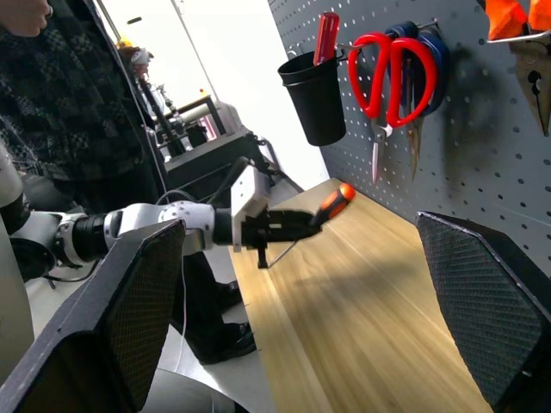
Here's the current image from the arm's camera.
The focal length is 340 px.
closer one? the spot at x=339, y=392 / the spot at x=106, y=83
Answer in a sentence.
Depth-wise, of the spot at x=339, y=392 and the spot at x=106, y=83, the nearer is the spot at x=339, y=392.
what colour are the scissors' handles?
the scissors have red handles.
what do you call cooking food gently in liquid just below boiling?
simmering
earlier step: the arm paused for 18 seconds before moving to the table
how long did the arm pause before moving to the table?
18 seconds
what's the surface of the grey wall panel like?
dotted with small holes
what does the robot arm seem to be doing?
handling a tool over the table
